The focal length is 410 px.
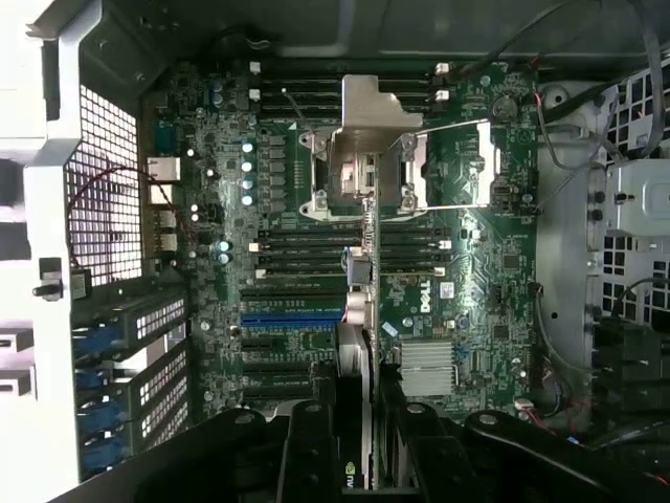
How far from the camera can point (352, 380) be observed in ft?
0.452

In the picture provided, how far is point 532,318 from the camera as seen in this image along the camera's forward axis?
34.0cm

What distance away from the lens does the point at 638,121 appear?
30.7 centimetres

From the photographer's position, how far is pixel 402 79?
1.067ft

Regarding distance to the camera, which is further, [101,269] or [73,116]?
[101,269]

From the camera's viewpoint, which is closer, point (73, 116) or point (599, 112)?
point (73, 116)

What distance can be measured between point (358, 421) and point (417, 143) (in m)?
0.242

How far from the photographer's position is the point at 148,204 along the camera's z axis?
29.9cm

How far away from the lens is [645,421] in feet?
0.896

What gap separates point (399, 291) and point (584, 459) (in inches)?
9.95

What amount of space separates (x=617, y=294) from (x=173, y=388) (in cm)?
35.1

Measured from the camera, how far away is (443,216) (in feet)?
1.091

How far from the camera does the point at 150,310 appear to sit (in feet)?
0.842

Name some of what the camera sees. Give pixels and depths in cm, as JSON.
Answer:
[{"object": "gpu", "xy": [356, 367], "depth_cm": 14.5}, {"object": "motherboard", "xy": [471, 263], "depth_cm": 33.6}, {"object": "processor socket", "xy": [366, 173], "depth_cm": 14.1}]

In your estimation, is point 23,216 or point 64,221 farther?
point 23,216

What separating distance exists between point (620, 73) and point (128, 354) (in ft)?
1.393

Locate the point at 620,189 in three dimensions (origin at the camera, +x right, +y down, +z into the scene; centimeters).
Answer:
(17.8, -4.2, 25.3)

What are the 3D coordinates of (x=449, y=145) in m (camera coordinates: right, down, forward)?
(0.093, -0.089, 0.330)
